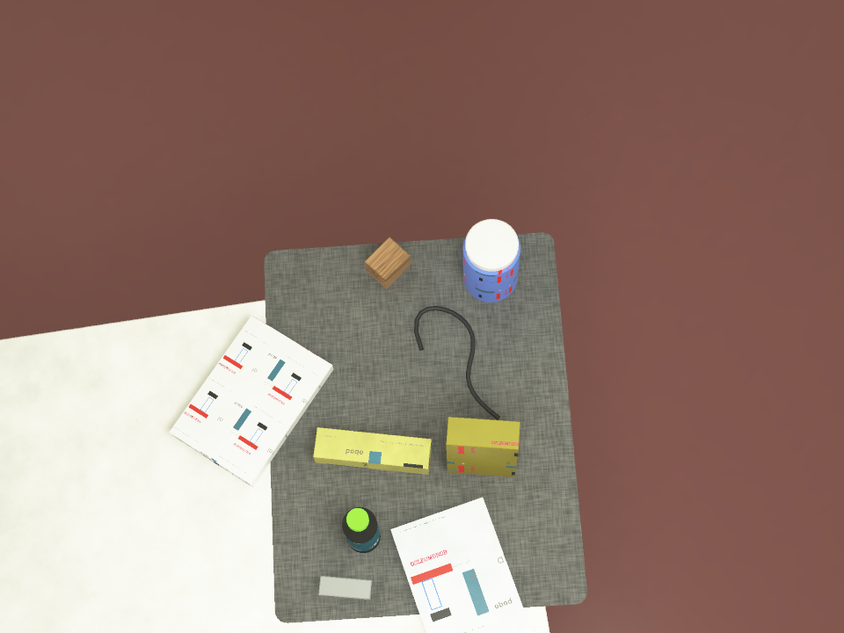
- measured depth of the bottle near (361, 529) (cm): 209
- Distance (the box near (373, 450), the spot at (153, 408)) (cm): 34
- depth at the spot at (142, 105) (cm): 340
- distance from camera to the block near (388, 263) (cm): 229
- the spot at (367, 432) camera distance (cm): 222
- sensor-to-box near (373, 450) distance (cm): 221
- the spot at (434, 232) camera depth (cm): 329
